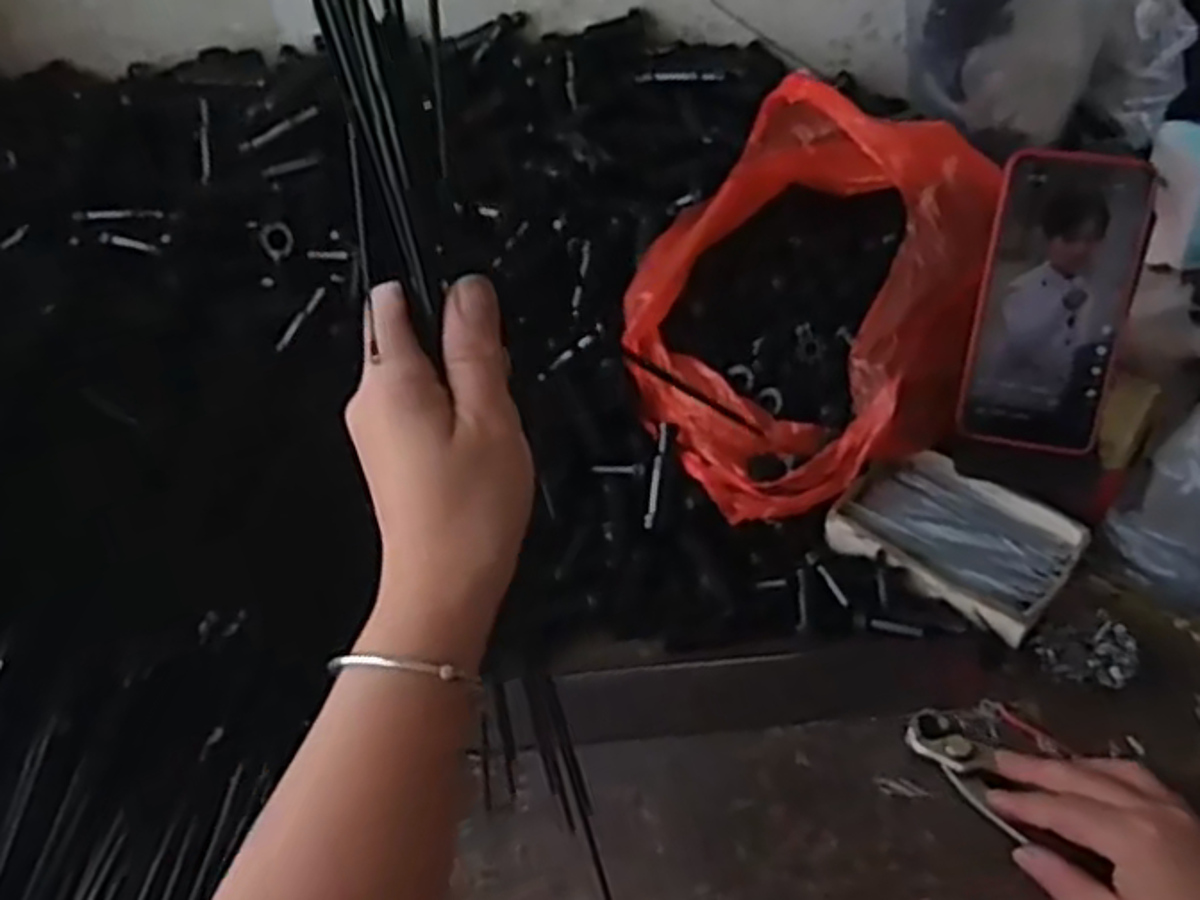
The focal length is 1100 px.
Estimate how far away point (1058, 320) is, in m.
0.609
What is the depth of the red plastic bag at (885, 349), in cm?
67.7
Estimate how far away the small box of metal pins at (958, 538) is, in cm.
63.4
